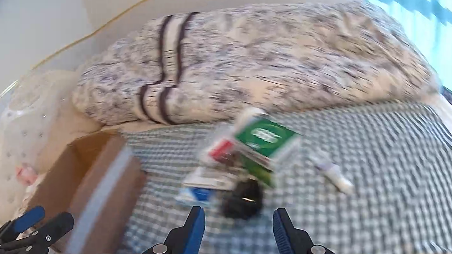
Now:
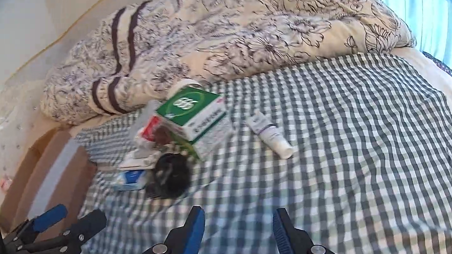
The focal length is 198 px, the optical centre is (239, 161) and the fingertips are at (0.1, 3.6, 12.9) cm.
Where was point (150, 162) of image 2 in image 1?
[223, 183]
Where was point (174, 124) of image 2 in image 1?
[258, 154]
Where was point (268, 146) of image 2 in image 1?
[331, 181]
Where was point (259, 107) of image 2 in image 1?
[319, 144]
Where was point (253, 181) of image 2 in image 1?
[320, 209]
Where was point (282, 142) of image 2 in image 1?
[344, 180]
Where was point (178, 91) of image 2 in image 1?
[253, 121]
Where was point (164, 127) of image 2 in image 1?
[239, 153]
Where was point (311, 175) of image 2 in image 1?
[364, 208]
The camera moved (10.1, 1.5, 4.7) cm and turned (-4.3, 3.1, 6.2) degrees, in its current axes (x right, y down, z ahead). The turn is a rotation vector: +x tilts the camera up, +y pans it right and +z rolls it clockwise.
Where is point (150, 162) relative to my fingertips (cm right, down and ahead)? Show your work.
In image 1: (223, 183)
Lens distortion: too large to triangulate
Depth: about 29.9 cm
Right of the camera: about -14.6 cm
Down from the camera: about 0.2 cm
From the fingertips = (right, down, depth) - fingertips = (-14.6, 0.2, 29.9) - (0.1, 3.6, 12.9) = (-14.7, -3.4, 17.0) cm
Between the fingers? no
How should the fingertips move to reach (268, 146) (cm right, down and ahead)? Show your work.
In image 1: (331, 181)
Lens distortion: too large to triangulate
Depth: about 28.1 cm
Right of the camera = (x - centre x) * depth / focal length = (268 - 239) * 28.1 / 198 = 4.1 cm
Down from the camera = (y - centre y) * depth / focal length = (146 - 161) * 28.1 / 198 = -2.1 cm
From the fingertips = (right, down, depth) - fingertips = (4.1, -2.1, 28.1) - (0.1, 3.6, 12.9) = (4.0, -5.7, 15.2) cm
Between the fingers? no
